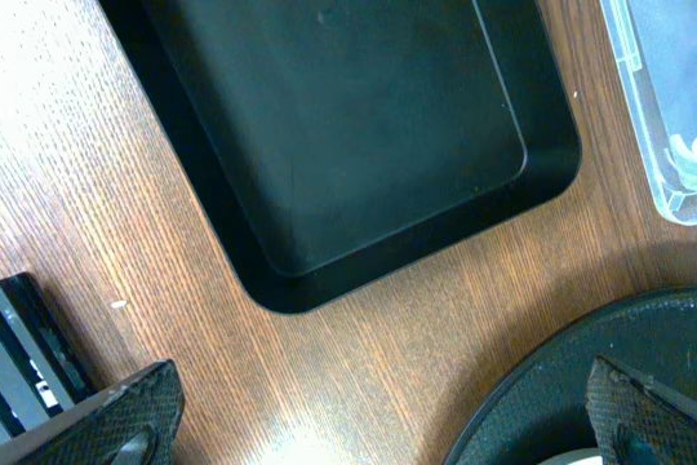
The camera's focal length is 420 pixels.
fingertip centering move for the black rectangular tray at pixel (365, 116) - left by 13 mm, then up by 27 mm
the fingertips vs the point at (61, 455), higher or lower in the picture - higher
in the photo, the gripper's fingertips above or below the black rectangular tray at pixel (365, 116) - below
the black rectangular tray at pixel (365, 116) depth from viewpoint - 238 mm
